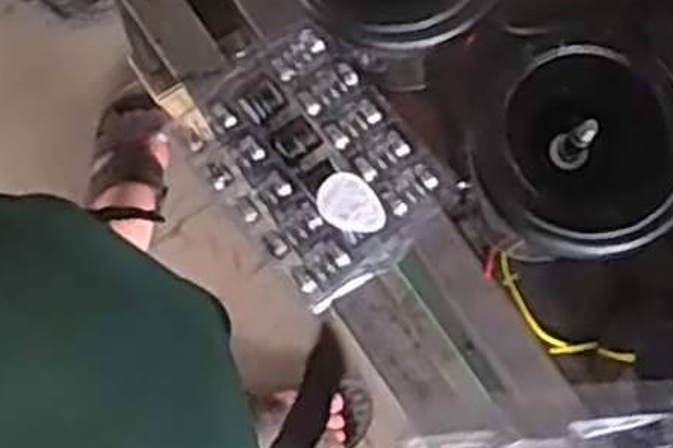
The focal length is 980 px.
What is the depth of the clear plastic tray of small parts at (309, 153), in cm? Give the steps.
Edge pixels: (230, 62), (398, 260)
True size: about 17.7 cm
Size in the image = sqrt((398 - 230)^2 + (260 - 62)^2) = 260 px
Depth = focal length * true size / size in the image = 980 * 17.7 / 260 = 66.7 cm
